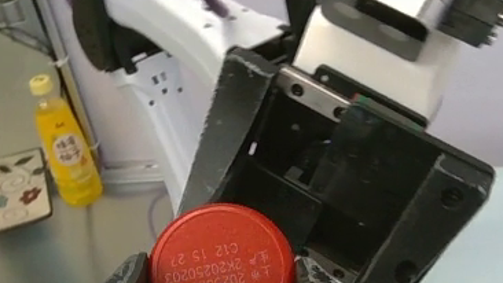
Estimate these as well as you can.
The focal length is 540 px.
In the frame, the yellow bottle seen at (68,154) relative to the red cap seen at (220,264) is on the left.
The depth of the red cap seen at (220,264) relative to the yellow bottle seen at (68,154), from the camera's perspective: closer.
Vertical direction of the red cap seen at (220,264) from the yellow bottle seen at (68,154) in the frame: down
